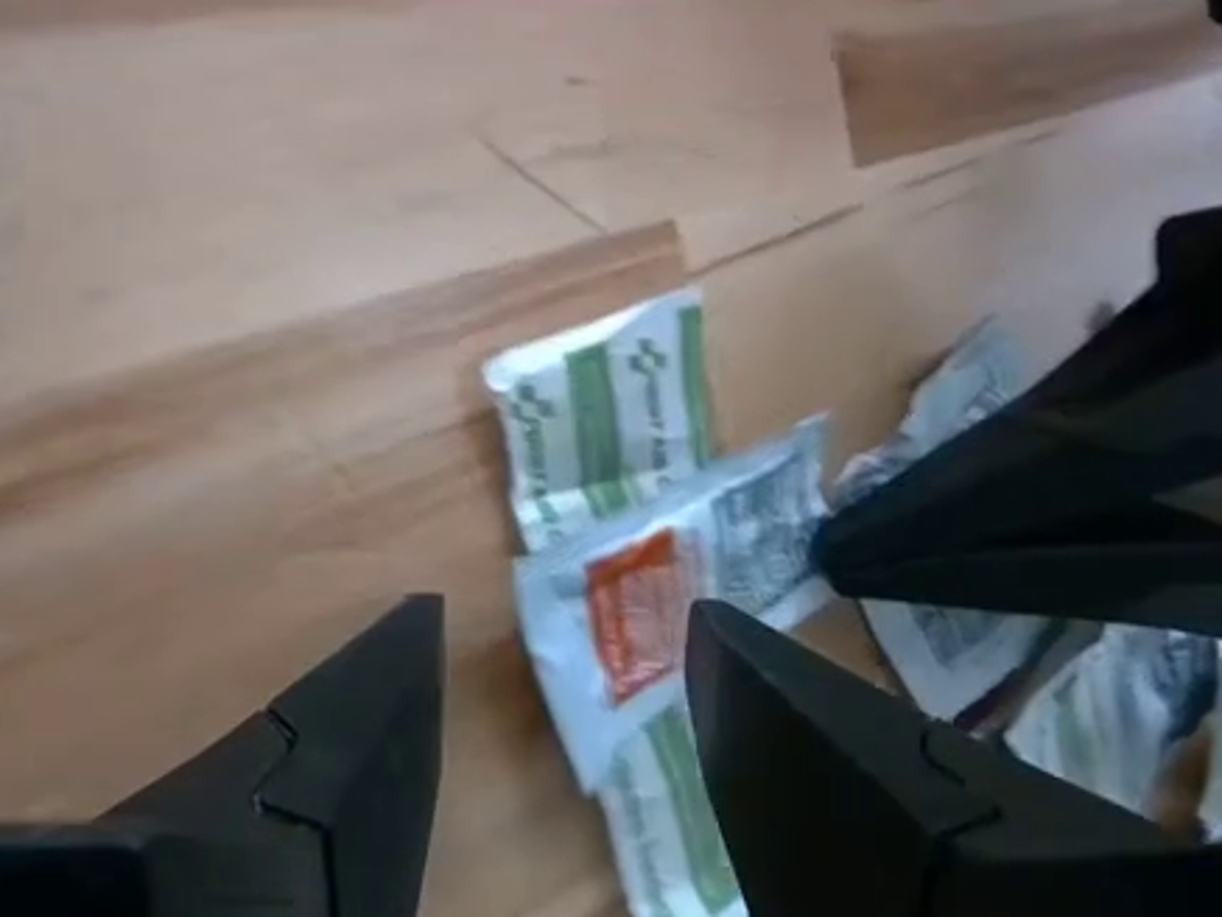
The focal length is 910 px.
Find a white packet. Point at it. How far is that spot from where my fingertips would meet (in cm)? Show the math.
Where the fingertips would meet: at (563, 640), depth: about 11.0 cm
White packet: at (599, 390), depth: about 11.6 cm
Ahead = object depth - fingertip depth = 11.6 - 11.0 = 0.6 cm
Right of the fingertips: about 0.5 cm
Down from the fingertips: about -3.1 cm
Distance = sqrt(ahead^2 + right^2 + down^2) = sqrt(0.6^2 + 0.5^2 + (-3.1)^2) = 3.2 cm
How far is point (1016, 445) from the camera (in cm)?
12.7
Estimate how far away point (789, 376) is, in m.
0.134
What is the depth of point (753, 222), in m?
0.129
